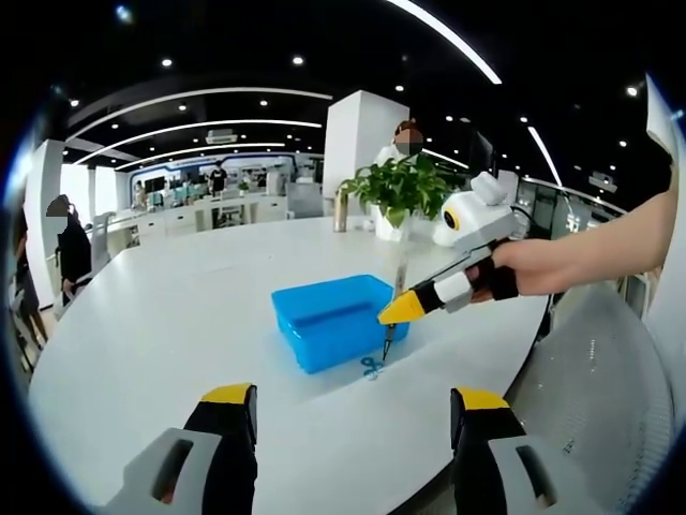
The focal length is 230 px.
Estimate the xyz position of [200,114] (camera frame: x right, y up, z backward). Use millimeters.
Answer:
(-2885, 3036, -2576)

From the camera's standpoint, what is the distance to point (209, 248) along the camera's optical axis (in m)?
0.659

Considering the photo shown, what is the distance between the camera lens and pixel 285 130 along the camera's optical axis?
404.0 cm

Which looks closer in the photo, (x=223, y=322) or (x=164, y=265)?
(x=223, y=322)

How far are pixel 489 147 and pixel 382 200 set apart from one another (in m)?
1.624

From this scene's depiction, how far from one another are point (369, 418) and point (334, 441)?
42mm

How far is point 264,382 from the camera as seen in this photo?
0.222 metres

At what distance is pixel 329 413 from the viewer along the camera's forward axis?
0.196m

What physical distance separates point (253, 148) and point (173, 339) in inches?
208.09

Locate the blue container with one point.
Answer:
[332, 322]

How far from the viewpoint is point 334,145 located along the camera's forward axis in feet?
9.873

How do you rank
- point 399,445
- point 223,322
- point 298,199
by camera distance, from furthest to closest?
1. point 298,199
2. point 223,322
3. point 399,445

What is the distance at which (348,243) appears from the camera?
0.777 metres

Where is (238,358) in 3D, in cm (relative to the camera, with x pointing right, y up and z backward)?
(-15.2, -10.3, -24.8)

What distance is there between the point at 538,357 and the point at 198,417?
0.412m

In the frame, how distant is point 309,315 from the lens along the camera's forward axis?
33.7cm

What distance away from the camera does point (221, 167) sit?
13.002ft

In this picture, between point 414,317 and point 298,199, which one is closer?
point 414,317
